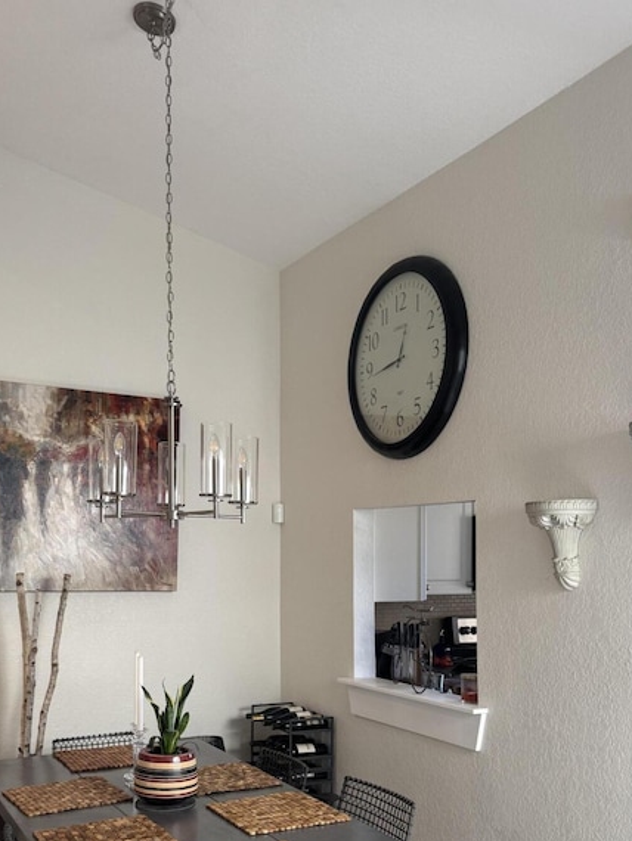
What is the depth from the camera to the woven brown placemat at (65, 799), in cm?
280.3
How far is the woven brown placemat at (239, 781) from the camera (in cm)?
305.2
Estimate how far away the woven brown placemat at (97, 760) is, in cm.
329.8
